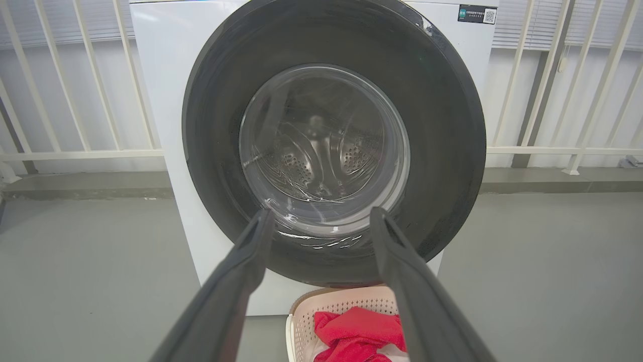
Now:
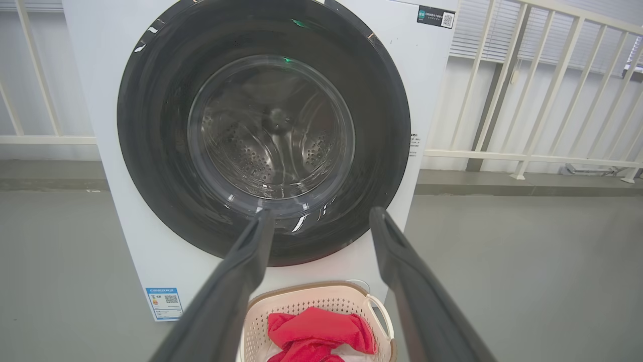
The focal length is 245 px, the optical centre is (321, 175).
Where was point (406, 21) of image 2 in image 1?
[447, 21]
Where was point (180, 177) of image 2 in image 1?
[233, 183]
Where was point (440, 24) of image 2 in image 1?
[482, 21]
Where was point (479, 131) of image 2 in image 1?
[525, 125]
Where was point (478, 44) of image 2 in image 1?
[520, 33]
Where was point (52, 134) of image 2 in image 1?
[114, 149]
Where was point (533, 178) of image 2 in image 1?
[588, 172]
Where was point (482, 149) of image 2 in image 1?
[529, 143]
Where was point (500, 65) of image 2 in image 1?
[545, 53]
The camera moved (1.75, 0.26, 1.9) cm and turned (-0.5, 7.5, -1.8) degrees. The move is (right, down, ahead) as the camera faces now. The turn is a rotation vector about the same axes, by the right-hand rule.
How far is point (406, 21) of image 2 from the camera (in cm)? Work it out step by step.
Match in image 1: (447, 21)
Lens distortion: small
Without the rotation = (447, 21) rotated by (0.5, -7.5, 1.8) degrees = (414, 30)
Parallax in y = 30 - 21 = 9 px, too small to triangulate
Depth by eye ≈ 38.5 cm
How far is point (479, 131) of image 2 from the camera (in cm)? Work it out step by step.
Match in image 1: (525, 125)
Lens distortion: small
Without the rotation = (525, 125) rotated by (0.5, -7.5, 1.8) degrees = (477, 133)
Parallax in x = 477 - 479 = -2 px, too small to triangulate
Depth by eye ≈ 148.5 cm
